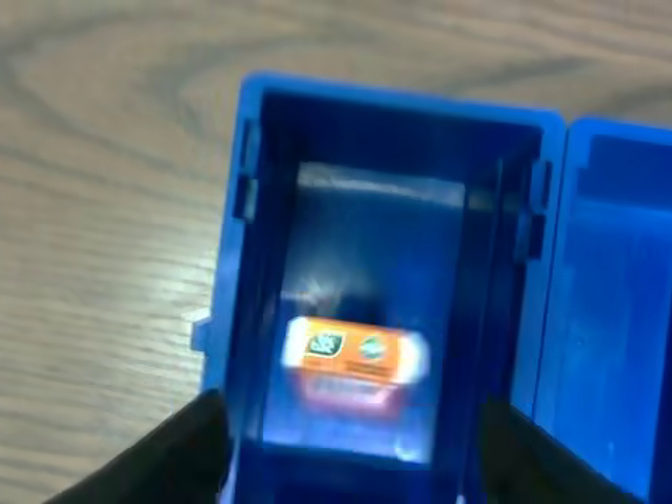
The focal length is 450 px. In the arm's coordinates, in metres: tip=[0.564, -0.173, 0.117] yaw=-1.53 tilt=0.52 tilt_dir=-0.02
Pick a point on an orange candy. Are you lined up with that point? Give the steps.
Orange candy: pixel (356, 360)
Going straight down, the gripper lands at: (340, 356)
Offset right in the image ≈ 0.007 m
Offset up in the image ≈ -0.002 m
Image right, in the arm's axes = (cos(yaw), sin(yaw)) = (cos(-1.53), sin(-1.53)) = (0.041, -0.999)
Image up, in the arm's axes = (-sin(yaw), cos(yaw)) = (0.999, 0.041)
Move = offset right * image right + offset up * image up = 0.007 * (0.041, -0.999) + (-0.002) * (0.999, 0.041) = (-0.002, -0.007) m
New position = tip + move = (0.564, -0.173) + (-0.002, -0.007) = (0.562, -0.180) m
Distance to move = sqrt((-0.002)^2 + (-0.007)^2) = 0.007 m
Lined up (within 0.02 m)? 0.007 < 0.02, so yes
